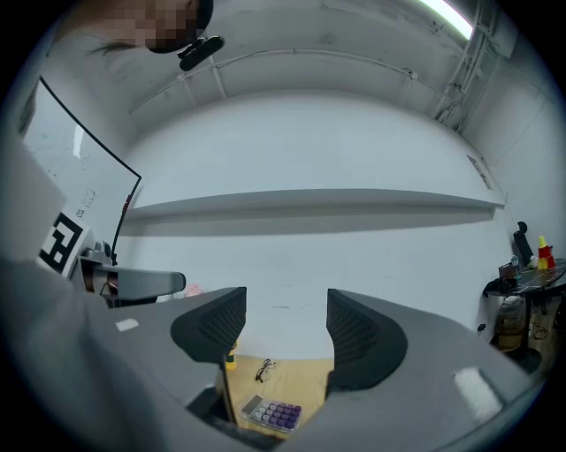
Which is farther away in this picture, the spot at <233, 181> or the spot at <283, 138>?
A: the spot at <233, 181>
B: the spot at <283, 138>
B
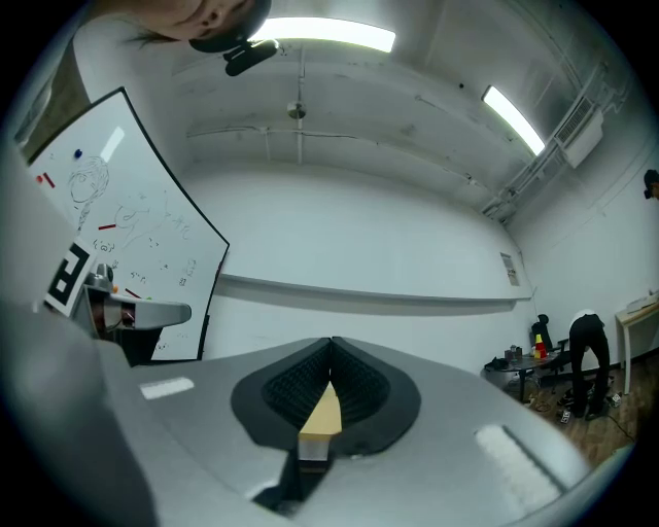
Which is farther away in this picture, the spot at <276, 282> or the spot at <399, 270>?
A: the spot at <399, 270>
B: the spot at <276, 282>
A
